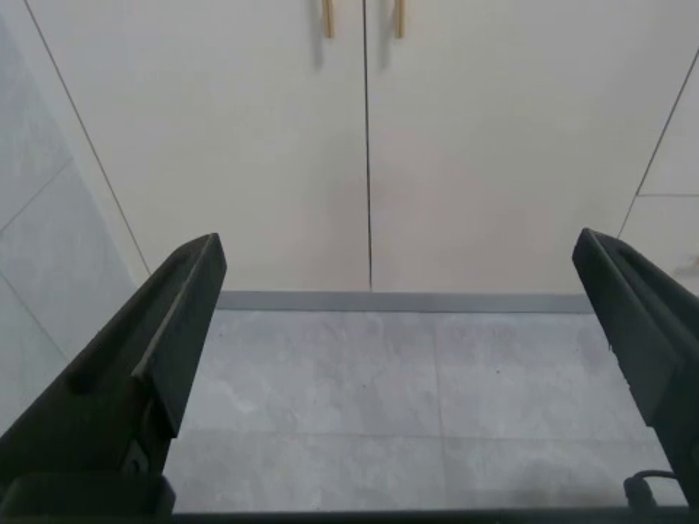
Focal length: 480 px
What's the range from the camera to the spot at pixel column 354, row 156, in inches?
27.9
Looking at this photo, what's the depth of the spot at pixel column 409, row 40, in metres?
0.589
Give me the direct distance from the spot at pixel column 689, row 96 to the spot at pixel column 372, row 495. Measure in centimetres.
73.4
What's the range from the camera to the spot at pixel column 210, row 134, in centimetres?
70.4
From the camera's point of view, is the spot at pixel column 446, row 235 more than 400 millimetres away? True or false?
True
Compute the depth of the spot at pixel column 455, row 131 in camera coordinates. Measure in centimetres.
66.8
